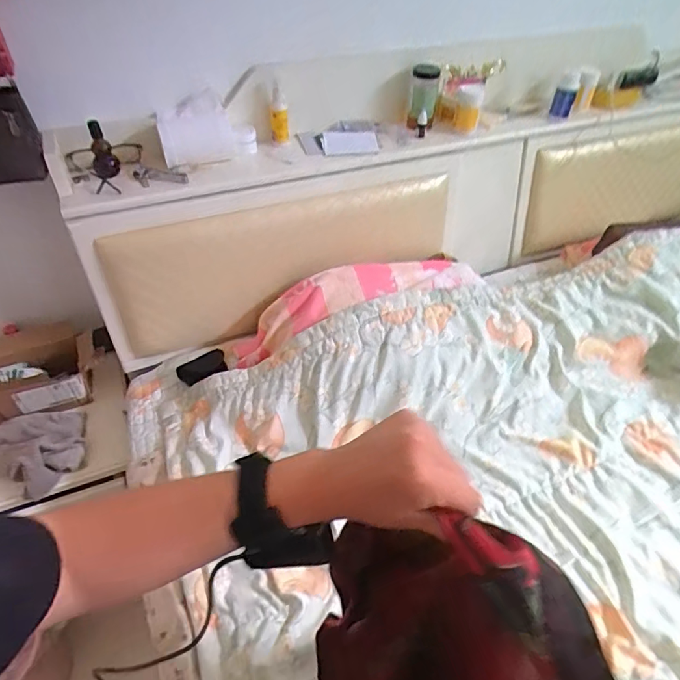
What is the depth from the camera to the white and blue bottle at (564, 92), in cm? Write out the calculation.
Edge pixels: (574, 71), (556, 118)
Actual size across the line of sight: about 11.4 cm
Size in pixels = sqrt((574 - 556)^2 + (118 - 71)^2) = 50 px
Focal length: about 490 px
Distance from the camera = focal length * actual size / size in pixels = 490 * 11.4 / 50 = 111.7 cm
